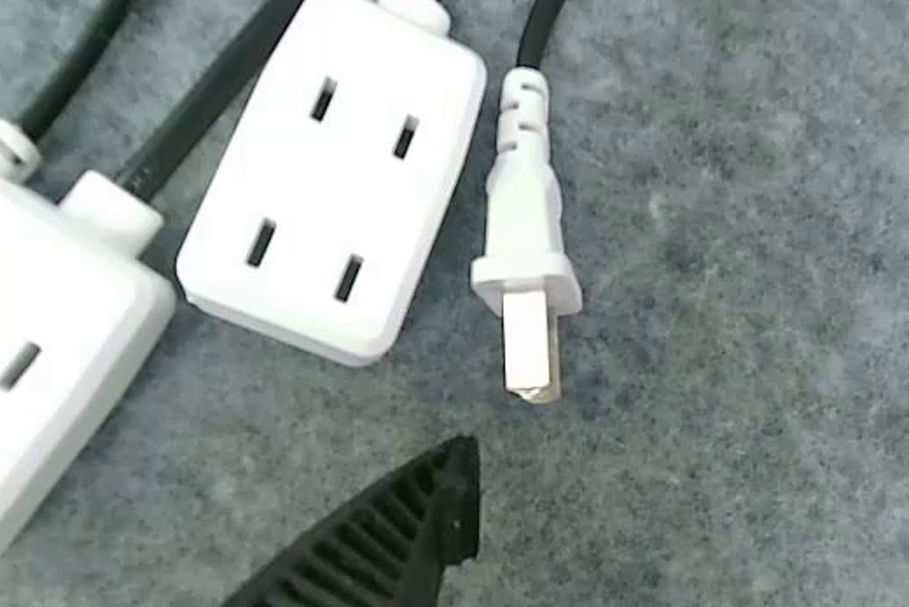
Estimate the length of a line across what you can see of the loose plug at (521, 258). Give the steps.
Actual span ≈ 4.5 cm
Edges: (499, 119), (545, 402)
Apparent span = √((545 - 499)² + (402 - 119)²) = 287 px
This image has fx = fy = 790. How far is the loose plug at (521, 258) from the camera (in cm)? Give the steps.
Distance from the camera = focal length × actual span / apparent span = 790 × 4.5 / 287 = 12.4 cm
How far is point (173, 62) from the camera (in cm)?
12.2
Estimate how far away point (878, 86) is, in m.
0.150
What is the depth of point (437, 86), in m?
0.114
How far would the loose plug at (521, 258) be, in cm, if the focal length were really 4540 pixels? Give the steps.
Distance from the camera = focal length × actual span / apparent span = 4540 × 4.5 / 287 = 71.2 cm
